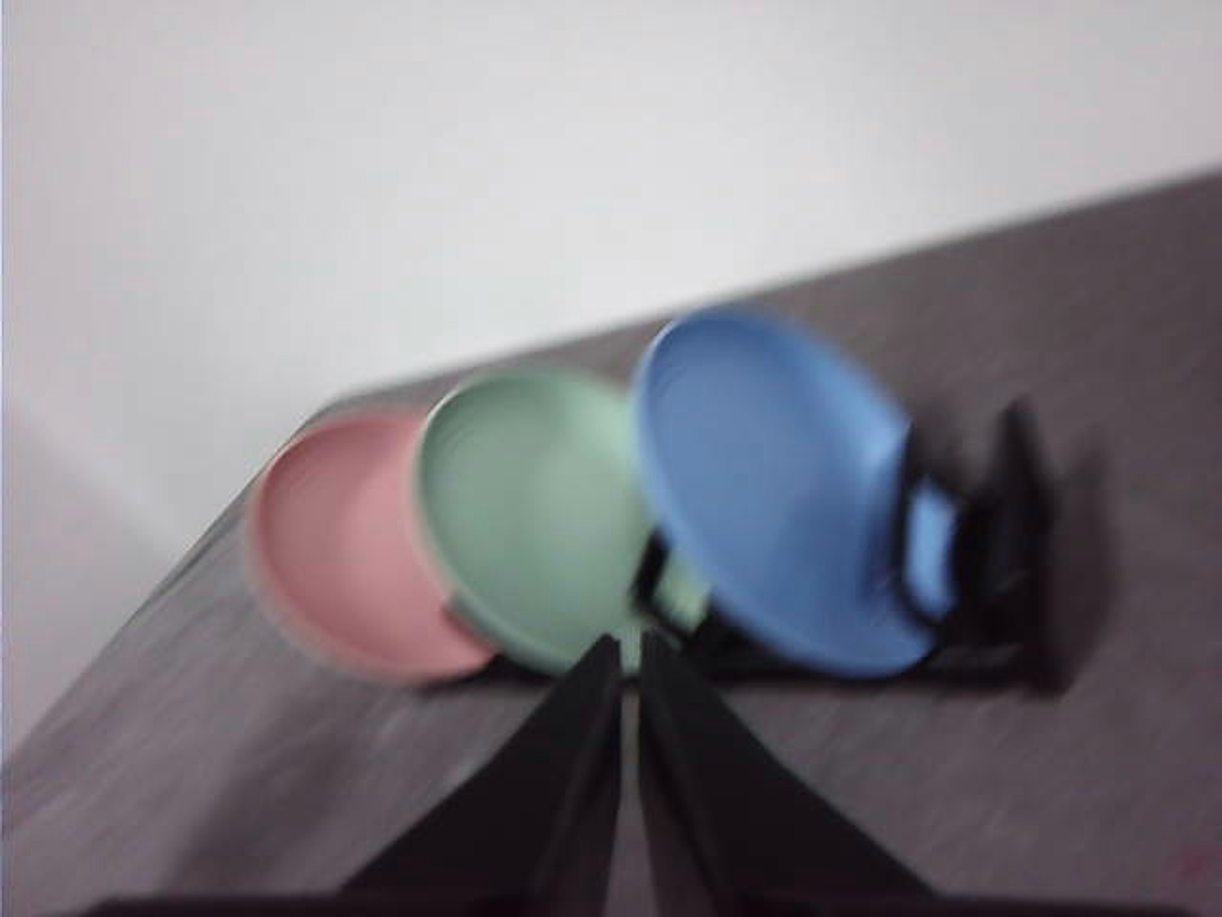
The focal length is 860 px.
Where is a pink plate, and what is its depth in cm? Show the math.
Location: (358, 600)
Edges: (319, 424), (393, 679)
Apparent size = sqrt((393 - 319)^2 + (679 - 424)^2) = 266 px
Real size: about 17.6 cm
Depth = focal length * real size / apparent size = 860 * 17.6 / 266 = 56.9 cm
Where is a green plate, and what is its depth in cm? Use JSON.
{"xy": [527, 495], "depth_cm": 51.2}
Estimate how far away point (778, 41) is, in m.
0.658
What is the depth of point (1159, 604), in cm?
38.9
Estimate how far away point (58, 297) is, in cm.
120.4
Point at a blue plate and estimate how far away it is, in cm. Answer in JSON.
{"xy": [770, 440], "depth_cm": 44.5}
